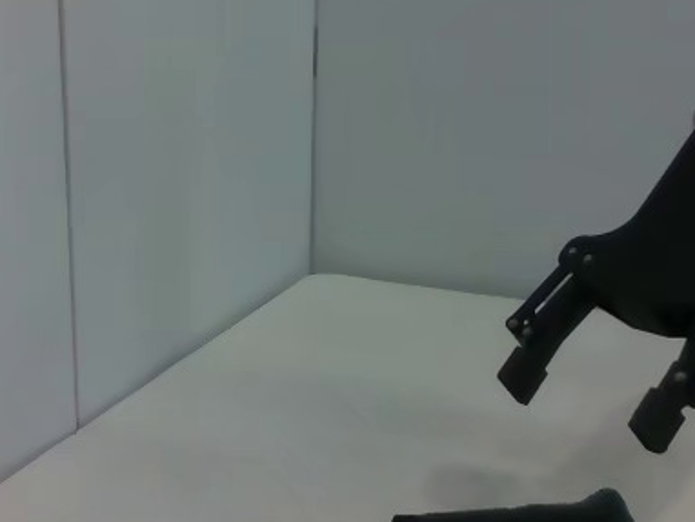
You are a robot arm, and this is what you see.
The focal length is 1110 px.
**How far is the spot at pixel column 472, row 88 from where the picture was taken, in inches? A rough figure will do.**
37 inches.

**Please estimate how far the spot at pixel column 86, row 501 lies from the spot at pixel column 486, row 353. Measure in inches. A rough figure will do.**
14 inches.

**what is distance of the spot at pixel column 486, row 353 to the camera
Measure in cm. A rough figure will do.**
85 centimeters.

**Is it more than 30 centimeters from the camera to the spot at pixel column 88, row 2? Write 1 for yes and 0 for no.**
1

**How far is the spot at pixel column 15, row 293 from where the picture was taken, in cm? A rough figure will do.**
61 centimeters.

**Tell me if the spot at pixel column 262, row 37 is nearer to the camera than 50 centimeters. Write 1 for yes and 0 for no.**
0

